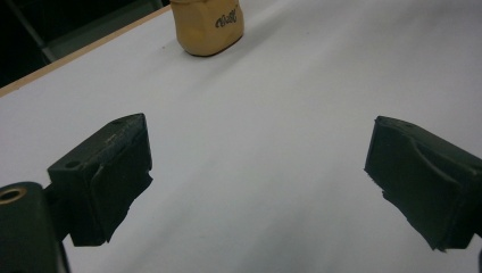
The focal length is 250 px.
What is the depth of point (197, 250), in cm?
13.5
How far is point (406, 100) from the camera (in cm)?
18.7
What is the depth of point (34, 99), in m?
0.299
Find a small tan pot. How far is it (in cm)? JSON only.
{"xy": [208, 26], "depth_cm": 26.7}
